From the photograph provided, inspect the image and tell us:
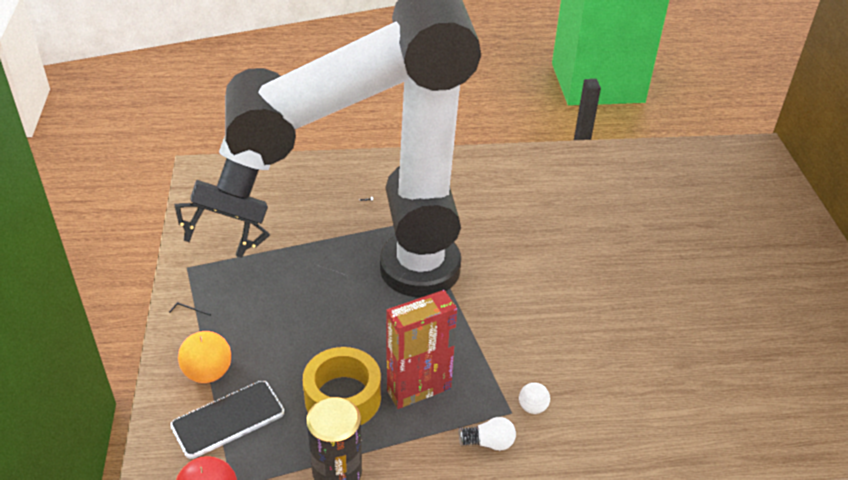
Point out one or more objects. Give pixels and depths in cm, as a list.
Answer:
- can (335, 440): 108.2 cm

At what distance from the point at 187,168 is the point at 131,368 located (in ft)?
2.666

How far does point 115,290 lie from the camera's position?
245.4 centimetres

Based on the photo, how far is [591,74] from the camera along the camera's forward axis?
3093 millimetres

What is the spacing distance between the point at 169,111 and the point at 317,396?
83.14 inches

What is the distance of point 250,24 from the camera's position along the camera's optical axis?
3491mm

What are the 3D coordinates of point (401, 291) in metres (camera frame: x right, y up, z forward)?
(-0.036, -0.082, 1.421)

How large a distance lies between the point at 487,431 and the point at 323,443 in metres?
0.235

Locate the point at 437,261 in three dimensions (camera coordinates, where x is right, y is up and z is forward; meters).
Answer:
(0.021, -0.034, 1.419)

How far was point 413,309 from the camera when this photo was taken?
117.3cm

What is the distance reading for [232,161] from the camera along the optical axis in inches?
51.85

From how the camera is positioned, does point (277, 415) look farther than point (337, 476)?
Yes

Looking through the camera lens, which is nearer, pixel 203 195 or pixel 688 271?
pixel 203 195

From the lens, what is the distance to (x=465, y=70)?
1160mm

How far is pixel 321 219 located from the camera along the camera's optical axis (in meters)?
1.559

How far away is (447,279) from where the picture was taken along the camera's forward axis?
4.639 feet

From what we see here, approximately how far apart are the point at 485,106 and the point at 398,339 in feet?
6.894

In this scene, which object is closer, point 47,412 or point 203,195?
point 203,195
